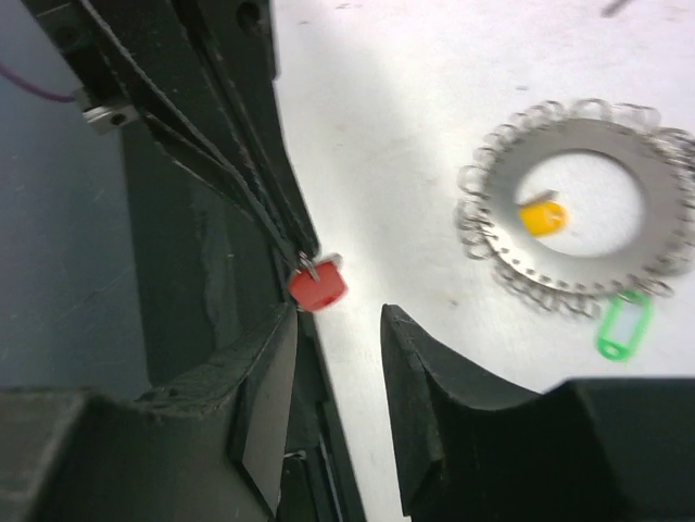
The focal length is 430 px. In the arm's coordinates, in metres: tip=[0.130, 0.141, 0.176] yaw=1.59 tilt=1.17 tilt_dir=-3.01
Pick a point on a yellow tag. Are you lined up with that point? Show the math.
Yellow tag: at (542, 216)
Spot straight below the gripper: (402, 351)
Gap right in the picture ≈ 0.108 m
Gap up in the picture ≈ 0.095 m
Picture right, in the arm's axes = (cos(yaw), sin(yaw)) = (cos(1.59), sin(1.59)) = (-0.019, 1.000)
Picture up, in the arm's axes = (-sin(yaw), cos(yaw)) = (-1.000, -0.019)
Move = gap right × picture right + gap up × picture up = 0.108 × (-0.019, 1.000) + 0.095 × (-1.000, -0.019) = (-0.097, 0.106) m
Goal = tip + move = (0.130, 0.141) + (-0.097, 0.106) = (0.033, 0.247) m
Distance to move = √((-0.097)² + 0.106²) = 0.144 m
Lined up (within 0.02 m)? 0.144 ≥ 0.02, so no
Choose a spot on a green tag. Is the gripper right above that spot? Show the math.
Green tag: at (622, 326)
Spot straight below the gripper: (402, 351)
Gap right in the picture ≈ 0.149 m
Gap up in the picture ≈ 0.013 m
Picture right, in the arm's axes = (cos(yaw), sin(yaw)) = (cos(1.59), sin(1.59)) = (-0.019, 1.000)
Picture up, in the arm's axes = (-sin(yaw), cos(yaw)) = (-1.000, -0.019)
Move = gap right × picture right + gap up × picture up = 0.149 × (-0.019, 1.000) + 0.013 × (-1.000, -0.019) = (-0.016, 0.149) m
Goal = tip + move = (0.130, 0.141) + (-0.016, 0.149) = (0.114, 0.290) m
Distance to move = √((-0.016)² + 0.149²) = 0.150 m
Lined up (within 0.02 m)? 0.150 ≥ 0.02, so no
